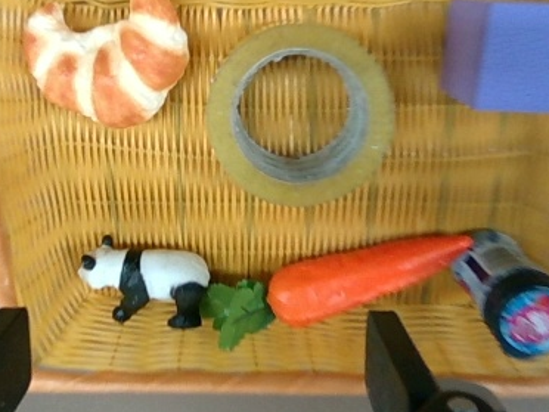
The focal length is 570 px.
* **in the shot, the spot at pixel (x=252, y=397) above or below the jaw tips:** below
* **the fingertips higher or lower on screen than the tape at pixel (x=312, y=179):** lower
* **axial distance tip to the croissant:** 18.1 cm
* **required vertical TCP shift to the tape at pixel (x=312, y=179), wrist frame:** 1.3 cm up
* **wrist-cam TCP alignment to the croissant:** 6.1 cm to the left / 7.9 cm up
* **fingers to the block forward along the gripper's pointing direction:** 16.1 cm
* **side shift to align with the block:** 16.9 cm to the right
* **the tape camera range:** 35.4 cm
